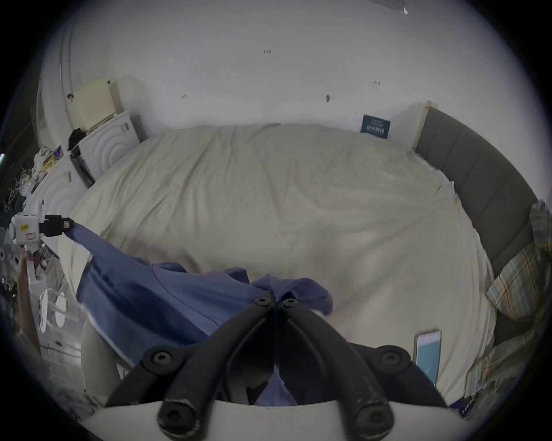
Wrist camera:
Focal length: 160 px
nearer to lens (the point at column 220, row 135 / the point at column 210, row 148):
The point at column 210, row 148
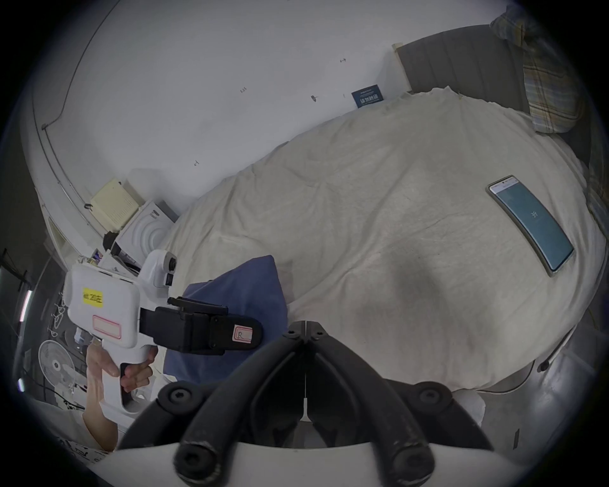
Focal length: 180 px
nearer to lens (the point at column 433, row 121 / the point at column 261, row 340):
The point at column 261, row 340
